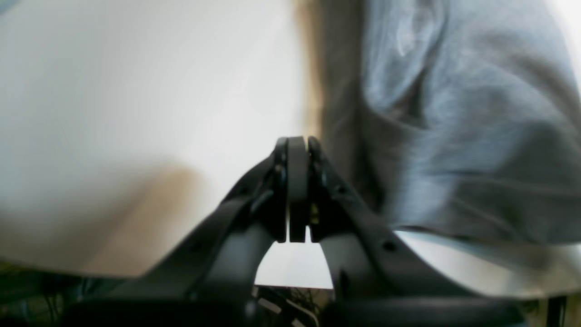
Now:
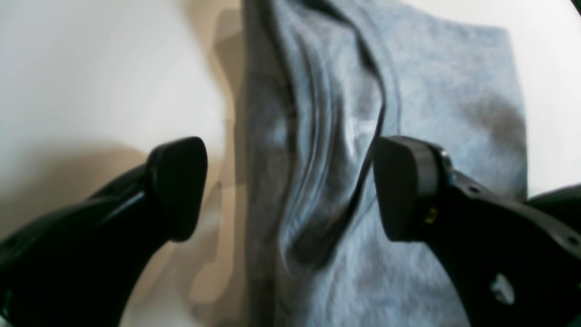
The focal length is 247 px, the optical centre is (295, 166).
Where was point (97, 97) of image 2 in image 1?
[156, 82]
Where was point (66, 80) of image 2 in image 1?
[137, 72]
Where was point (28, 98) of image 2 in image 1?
[113, 85]
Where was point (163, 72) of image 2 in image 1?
[202, 62]
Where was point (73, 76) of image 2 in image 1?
[142, 69]
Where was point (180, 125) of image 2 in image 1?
[213, 100]
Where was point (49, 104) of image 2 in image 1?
[126, 88]
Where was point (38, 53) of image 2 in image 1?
[121, 55]
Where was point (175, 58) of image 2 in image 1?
[211, 51]
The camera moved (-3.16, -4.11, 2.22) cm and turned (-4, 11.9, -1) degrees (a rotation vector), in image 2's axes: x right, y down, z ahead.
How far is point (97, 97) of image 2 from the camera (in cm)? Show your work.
Same point in image 1: (156, 82)
Lens distortion: small
With the camera's turn undone = (156, 82) rotated by (4, -11.9, 1) degrees = (74, 43)
Shift in y = 43 - 97 = -54 px
Pixels from centre = 43 - 166 = -123 px
Depth = (focal length * move down - pixels from centre * move ahead) / shift = (247 * (-4.11) - (-123) * 2.22) / (-54) = (-1015.17 - (-273.06)) / (-54) = -742.11 / (-54) = 13.7 cm
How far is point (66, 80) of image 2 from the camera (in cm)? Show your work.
Same point in image 1: (137, 72)
Lens distortion: small
With the camera's turn undone = (137, 72) rotated by (4, -11.9, 1) degrees = (47, 28)
Shift in y = 28 - 80 = -52 px
Pixels from centre = 28 - 166 = -138 px
Depth = (focal length * move down - pixels from centre * move ahead) / shift = (247 * (-4.11) - (-138) * 2.22) / (-52) = (-1015.17 - (-306.36)) / (-52) = -708.81 / (-52) = 13.6 cm
